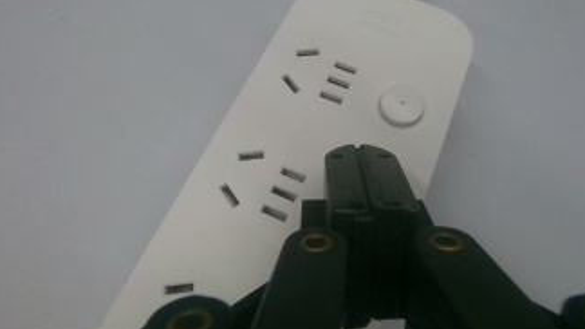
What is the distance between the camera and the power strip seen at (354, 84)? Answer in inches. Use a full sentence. The range from the camera to the power strip seen at (354, 84) is 5.1 inches.
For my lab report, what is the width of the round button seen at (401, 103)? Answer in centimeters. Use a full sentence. The round button seen at (401, 103) has a width of 1.4 centimeters.
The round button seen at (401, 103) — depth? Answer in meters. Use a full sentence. The depth of the round button seen at (401, 103) is 0.126 meters.
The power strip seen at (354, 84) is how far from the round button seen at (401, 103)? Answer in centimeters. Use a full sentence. In the real scene, the round button seen at (401, 103) and the power strip seen at (354, 84) are separated by 1.7 centimeters, point to point.
